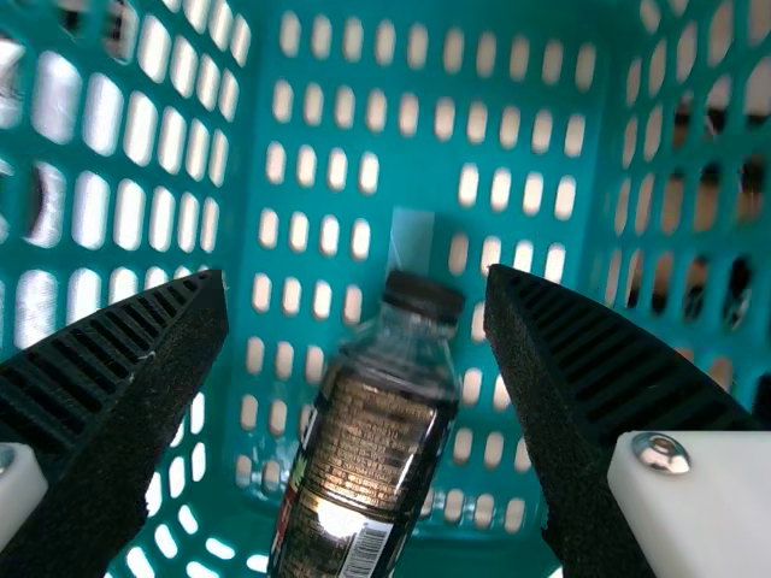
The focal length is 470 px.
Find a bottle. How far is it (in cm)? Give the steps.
Position in the image: (383, 412)
Edge pixels: (311, 414), (438, 459)
Apparent size = sqrt((438 - 311)^2 + (459 - 414)^2) = 135 px
Real size ≈ 6.1 cm
Depth = focal length * real size / apparent size = 470 * 6.1 / 135 = 21.2 cm
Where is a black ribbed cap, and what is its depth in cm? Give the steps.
Position in the image: (411, 292)
Edge pixels: (386, 283), (462, 310)
Apparent size = sqrt((462 - 386)^2 + (310 - 283)^2) = 81 px
Real size ≈ 3.8 cm
Depth = focal length * real size / apparent size = 470 * 3.8 / 81 = 22.0 cm
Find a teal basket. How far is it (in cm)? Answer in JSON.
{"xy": [301, 147], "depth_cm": 26.2}
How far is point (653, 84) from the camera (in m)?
0.214
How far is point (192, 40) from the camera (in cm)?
21.2
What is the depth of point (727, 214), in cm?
16.0
